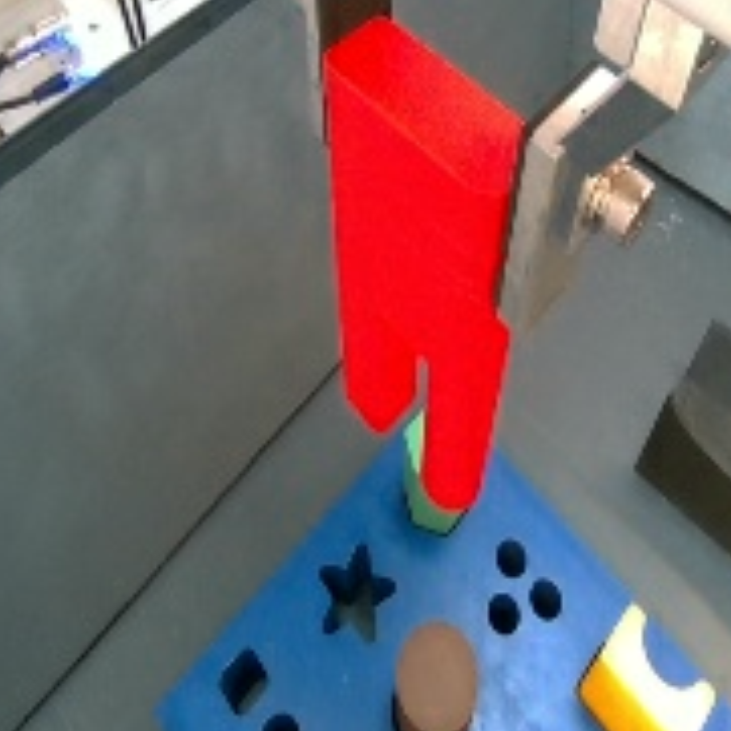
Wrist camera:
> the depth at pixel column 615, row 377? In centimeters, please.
49.4
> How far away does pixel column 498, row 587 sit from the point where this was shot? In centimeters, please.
37.7
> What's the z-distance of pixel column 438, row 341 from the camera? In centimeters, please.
16.1
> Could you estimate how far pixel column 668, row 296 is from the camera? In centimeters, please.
52.5
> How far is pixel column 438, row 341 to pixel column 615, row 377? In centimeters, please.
37.9
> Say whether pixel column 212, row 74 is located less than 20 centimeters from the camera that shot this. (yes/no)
no
